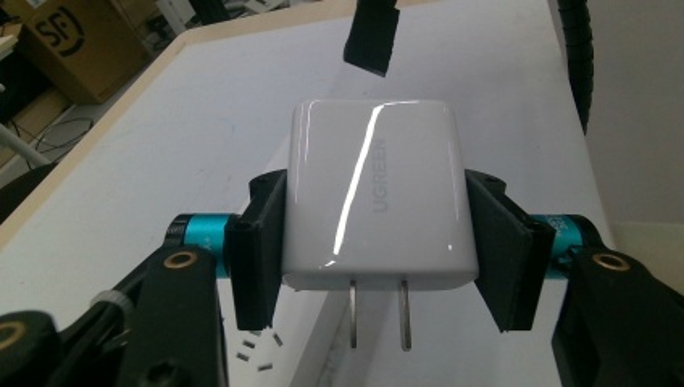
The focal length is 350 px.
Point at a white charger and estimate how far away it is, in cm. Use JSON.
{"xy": [378, 226], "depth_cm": 8.6}
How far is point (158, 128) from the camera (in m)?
0.42
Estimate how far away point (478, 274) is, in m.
0.08
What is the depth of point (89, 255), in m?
0.30
